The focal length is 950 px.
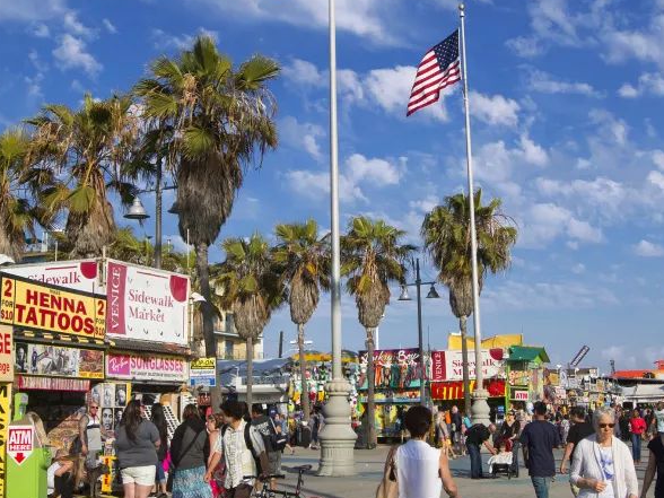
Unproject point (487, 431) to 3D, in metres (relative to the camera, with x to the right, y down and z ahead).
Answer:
(3.67, 4.32, 22.27)

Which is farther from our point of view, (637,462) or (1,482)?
(637,462)

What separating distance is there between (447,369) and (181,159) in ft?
96.7

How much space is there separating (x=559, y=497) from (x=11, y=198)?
1746cm

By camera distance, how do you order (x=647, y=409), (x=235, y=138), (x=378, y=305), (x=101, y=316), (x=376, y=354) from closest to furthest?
(x=101, y=316)
(x=235, y=138)
(x=378, y=305)
(x=376, y=354)
(x=647, y=409)

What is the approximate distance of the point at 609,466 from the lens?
23.9 feet

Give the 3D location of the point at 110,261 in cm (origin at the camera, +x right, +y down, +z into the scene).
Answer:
(-474, 27, 2032)

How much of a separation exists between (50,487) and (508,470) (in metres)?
10.1

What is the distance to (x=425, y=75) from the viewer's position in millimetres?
26238

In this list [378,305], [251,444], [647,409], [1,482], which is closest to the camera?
[251,444]

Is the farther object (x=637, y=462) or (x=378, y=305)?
(x=378, y=305)

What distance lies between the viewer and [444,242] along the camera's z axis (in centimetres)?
4067

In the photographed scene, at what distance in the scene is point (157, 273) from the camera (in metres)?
21.6

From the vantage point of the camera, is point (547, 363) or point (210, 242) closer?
point (210, 242)

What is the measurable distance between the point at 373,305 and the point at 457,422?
20.2 feet

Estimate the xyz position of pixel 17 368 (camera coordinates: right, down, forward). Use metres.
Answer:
(-5.32, 2.03, 16.11)

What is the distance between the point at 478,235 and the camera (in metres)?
39.8

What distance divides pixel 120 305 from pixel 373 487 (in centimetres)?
652

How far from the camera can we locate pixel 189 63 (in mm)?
22782

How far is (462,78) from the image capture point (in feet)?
100

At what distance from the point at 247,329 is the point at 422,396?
8.82m

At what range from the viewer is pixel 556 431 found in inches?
527

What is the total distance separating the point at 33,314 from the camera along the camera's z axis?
54.5ft
